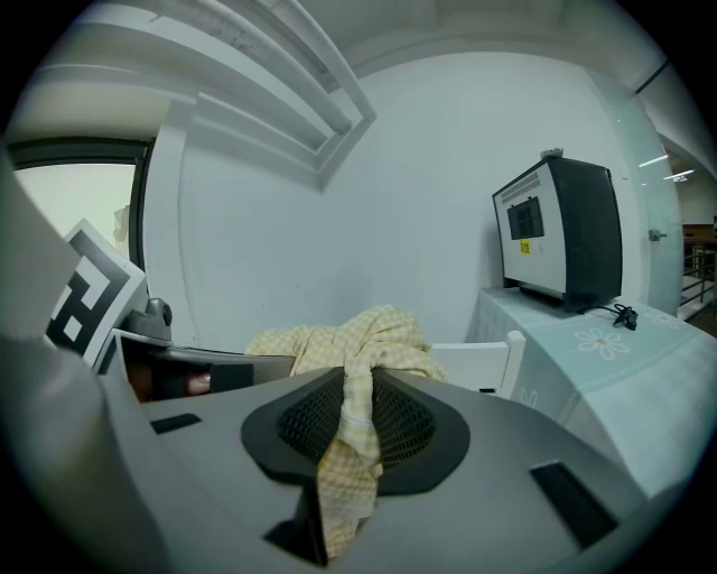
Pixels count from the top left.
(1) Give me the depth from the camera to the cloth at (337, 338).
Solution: 12 cm
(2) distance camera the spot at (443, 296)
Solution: 93 cm
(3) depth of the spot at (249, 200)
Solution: 66 cm
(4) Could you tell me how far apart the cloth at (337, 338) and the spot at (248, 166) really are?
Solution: 98 cm
